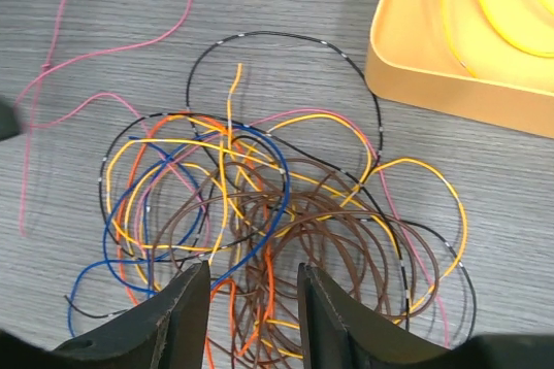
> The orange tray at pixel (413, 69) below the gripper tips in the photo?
No.
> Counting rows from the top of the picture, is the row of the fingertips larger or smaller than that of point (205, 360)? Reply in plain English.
The row number is smaller for the fingertips.
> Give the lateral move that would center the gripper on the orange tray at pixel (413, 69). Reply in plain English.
Estimate: 6.6 cm to the right.
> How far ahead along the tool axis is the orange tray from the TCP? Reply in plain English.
7.7 cm in the pointing direction.
